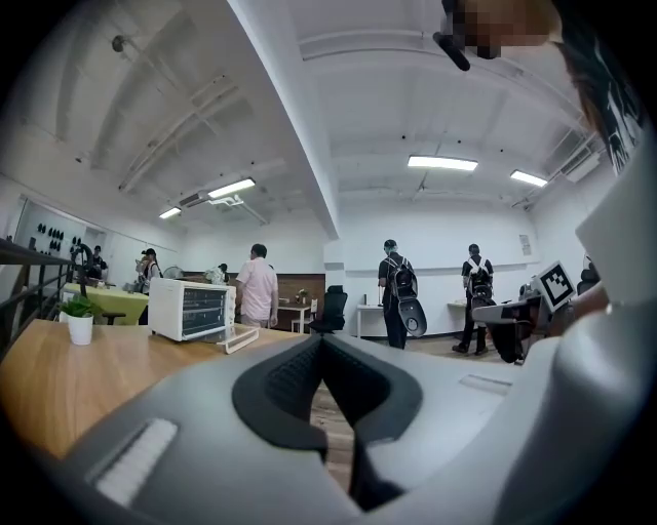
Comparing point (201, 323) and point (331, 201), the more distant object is point (331, 201).
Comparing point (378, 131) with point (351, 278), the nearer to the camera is point (378, 131).
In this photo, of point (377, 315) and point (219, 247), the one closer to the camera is point (377, 315).
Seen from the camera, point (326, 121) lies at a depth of 1.96 m.
